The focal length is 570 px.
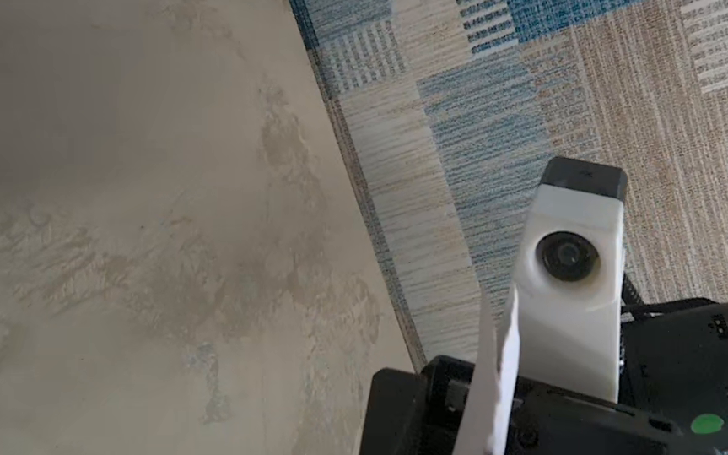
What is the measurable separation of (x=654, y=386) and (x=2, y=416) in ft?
1.069

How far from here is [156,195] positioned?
0.460m

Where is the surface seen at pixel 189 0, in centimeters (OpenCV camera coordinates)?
(-14.8, -19.1, 53.8)

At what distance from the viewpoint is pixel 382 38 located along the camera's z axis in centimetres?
73.1

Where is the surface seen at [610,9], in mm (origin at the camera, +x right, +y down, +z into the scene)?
(288, -240, 604)

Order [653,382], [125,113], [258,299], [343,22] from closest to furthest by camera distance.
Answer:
1. [653,382]
2. [125,113]
3. [258,299]
4. [343,22]

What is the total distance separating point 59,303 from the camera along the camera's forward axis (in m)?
0.383

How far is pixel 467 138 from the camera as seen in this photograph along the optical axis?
0.721 meters

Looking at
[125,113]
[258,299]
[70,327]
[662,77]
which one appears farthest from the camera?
[662,77]

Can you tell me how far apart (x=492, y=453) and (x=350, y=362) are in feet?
1.802

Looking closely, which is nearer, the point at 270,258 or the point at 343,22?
the point at 270,258

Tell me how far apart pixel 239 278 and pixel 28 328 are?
17.3 centimetres

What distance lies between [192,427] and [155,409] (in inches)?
1.30

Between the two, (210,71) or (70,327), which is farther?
(210,71)

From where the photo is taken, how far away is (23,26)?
15.63 inches

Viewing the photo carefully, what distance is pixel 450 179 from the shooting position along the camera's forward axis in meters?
0.747

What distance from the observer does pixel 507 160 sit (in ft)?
2.318

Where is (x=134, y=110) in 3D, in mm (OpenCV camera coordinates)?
(-160, -83, 459)

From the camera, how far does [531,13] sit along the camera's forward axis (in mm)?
644

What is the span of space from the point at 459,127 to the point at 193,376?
0.419 metres

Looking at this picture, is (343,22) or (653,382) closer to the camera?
(653,382)

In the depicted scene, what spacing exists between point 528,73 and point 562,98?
5.1cm

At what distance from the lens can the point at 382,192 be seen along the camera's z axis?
0.790 metres
